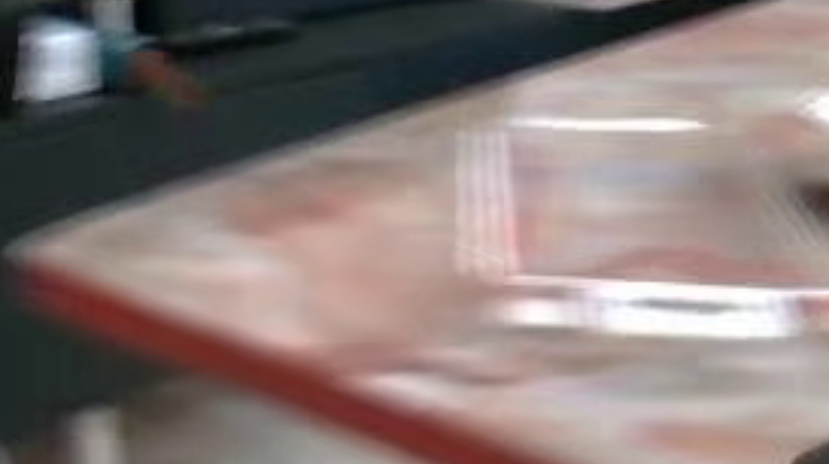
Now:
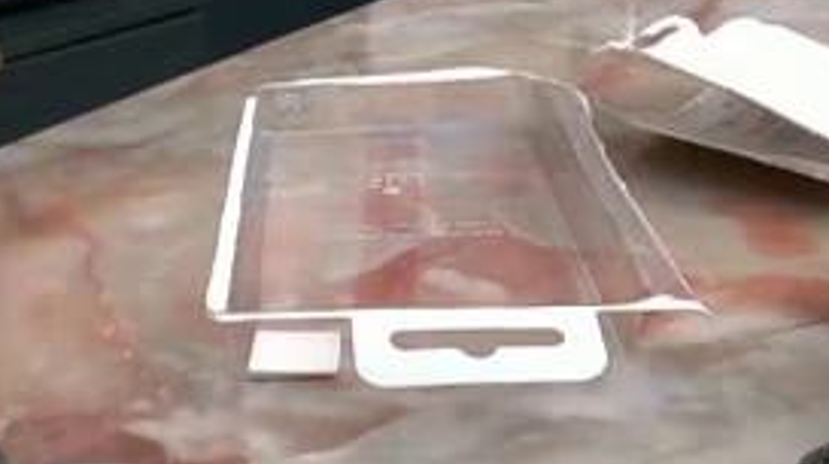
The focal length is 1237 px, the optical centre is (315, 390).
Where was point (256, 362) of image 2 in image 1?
[511, 316]
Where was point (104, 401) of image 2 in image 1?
[396, 335]
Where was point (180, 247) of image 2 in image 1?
[434, 238]
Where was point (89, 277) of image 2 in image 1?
[366, 253]
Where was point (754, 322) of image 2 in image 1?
out of view
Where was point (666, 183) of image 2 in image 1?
out of view
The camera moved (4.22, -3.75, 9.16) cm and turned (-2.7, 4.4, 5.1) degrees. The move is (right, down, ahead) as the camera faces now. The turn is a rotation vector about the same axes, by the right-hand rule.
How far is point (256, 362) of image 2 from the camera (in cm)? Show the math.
Same point in image 1: (511, 316)
Lens distortion: small
Corrected for the turn = (511, 316) rotated by (2.7, -4.4, -5.1) degrees = (405, 245)
Disparity in x = 405 - 256 = 149 px
Pixels from centre = 405 - 315 = 90 px
Depth = (focal length * move right - pixels from centre * move ahead) / disparity = (1237 * 4.22 - 90 * 9.16) / 149 = (5220.14 - 824.4) / 149 = 4395.74 / 149 = 29.5 cm
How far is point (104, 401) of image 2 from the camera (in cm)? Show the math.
Same point in image 1: (396, 335)
Lens distortion: small
Corrected for the turn = (396, 335) rotated by (2.7, -4.4, -5.1) degrees = (293, 274)
Disparity in x = 293 - 104 = 189 px
Pixels from centre = 293 - 315 = -22 px
Depth = (focal length * move right - pixels from centre * move ahead) / disparity = (1237 * 4.22 - (-22) * 9.16) / 189 = (5220.14 - (-201.52)) / 189 = 5421.66 / 189 = 28.7 cm
